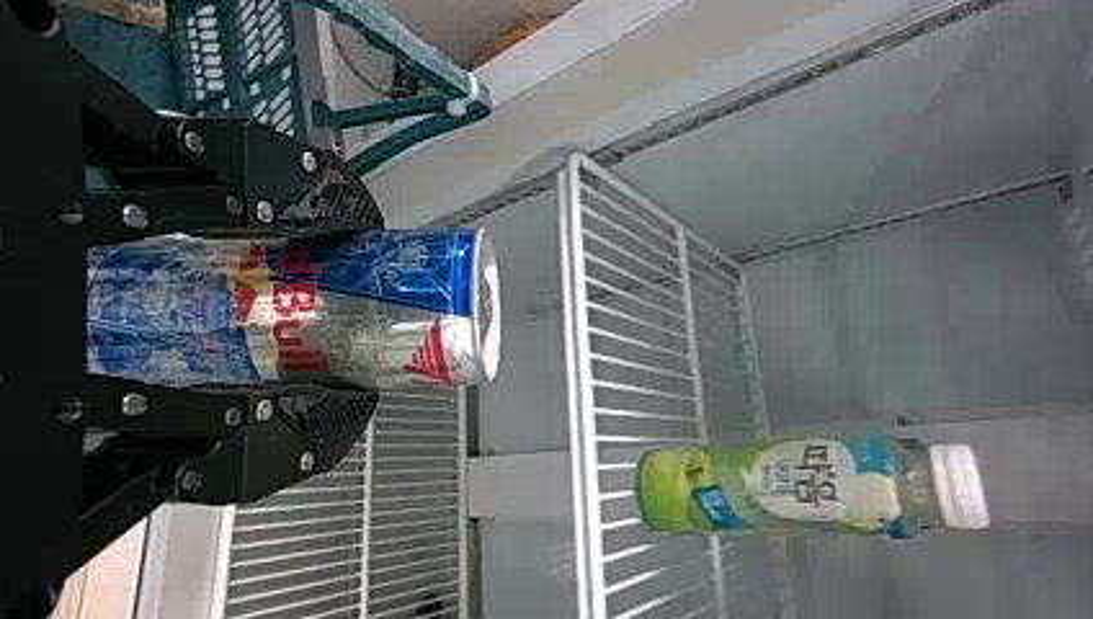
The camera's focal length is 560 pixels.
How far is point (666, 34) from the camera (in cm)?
29.4
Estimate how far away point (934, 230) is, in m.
0.535
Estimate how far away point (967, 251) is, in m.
0.517
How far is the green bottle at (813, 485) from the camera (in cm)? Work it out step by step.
True span ~ 4.7 cm
Endpoints: (812, 529), (815, 439)
Apparent span = sqrt((815 - 812)**2 + (529 - 439)**2) = 90 px
Distance from the camera = focal length * true span / apparent span = 560 * 4.7 / 90 = 29.2 cm
